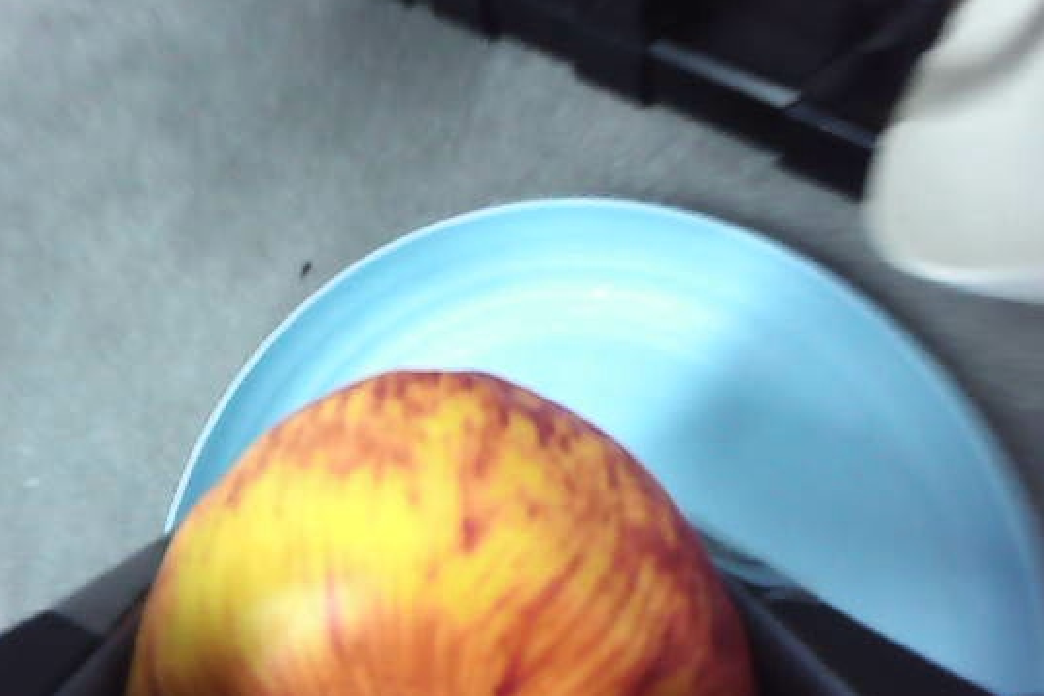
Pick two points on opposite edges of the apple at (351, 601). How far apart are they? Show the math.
True size: about 5.8 cm
Edge pixels: (146, 601), (730, 601)
Apparent size = 730 - 146 = 584 px
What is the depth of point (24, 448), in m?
0.289
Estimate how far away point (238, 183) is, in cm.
28.5
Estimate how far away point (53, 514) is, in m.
0.278
